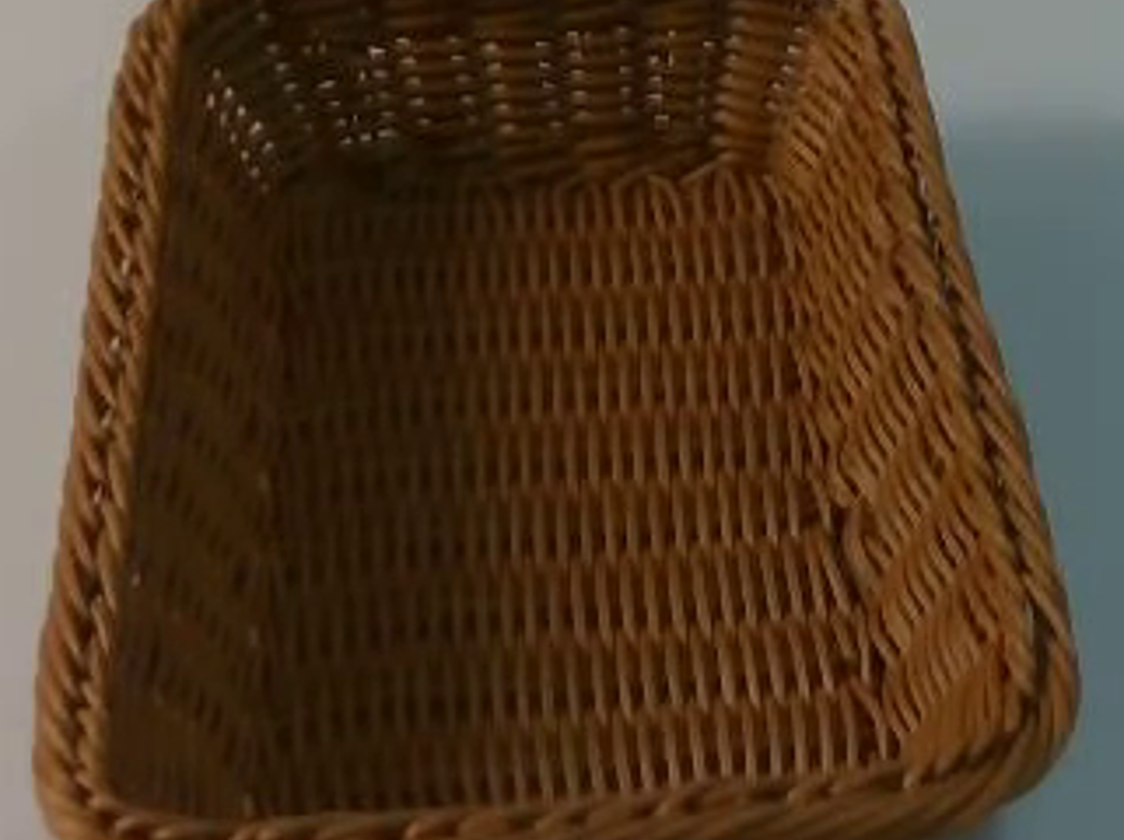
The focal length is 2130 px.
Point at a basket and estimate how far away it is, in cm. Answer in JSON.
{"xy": [533, 442], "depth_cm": 53.4}
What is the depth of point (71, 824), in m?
0.379
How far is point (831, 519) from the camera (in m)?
0.516
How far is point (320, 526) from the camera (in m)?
0.513
